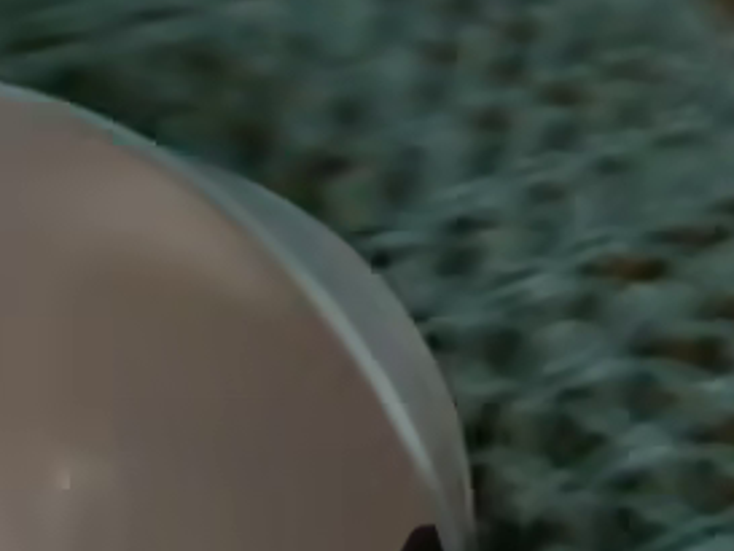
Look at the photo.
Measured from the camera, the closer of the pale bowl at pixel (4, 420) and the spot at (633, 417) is the pale bowl at pixel (4, 420).
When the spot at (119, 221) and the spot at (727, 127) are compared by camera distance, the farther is the spot at (727, 127).
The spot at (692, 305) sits 48 cm from the camera.
